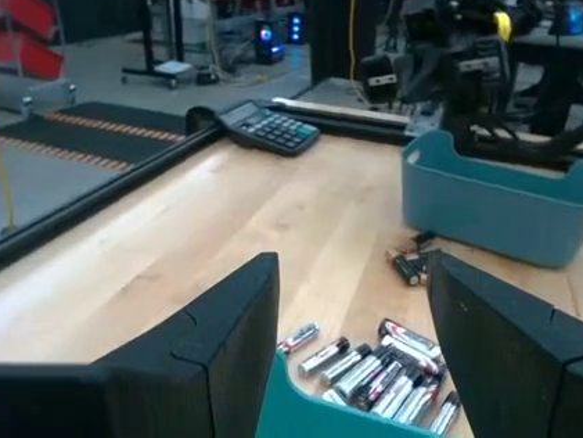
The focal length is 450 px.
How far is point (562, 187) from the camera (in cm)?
52.2
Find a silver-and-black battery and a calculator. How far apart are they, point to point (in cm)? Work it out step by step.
Silver-and-black battery: at (338, 369), depth ≈ 30.8 cm
Calculator: at (261, 128), depth ≈ 71.3 cm
Gap in the image plane ≈ 24.9 cm
Depth gap = 71.3 - 30.8 = 40.5 cm
Distance = sqrt(gap in the image plane^2 + depth gap^2) = sqrt(24.9^2 + 40.5^2) = 47.5 cm
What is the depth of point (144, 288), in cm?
38.7
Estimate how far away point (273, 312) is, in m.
0.091
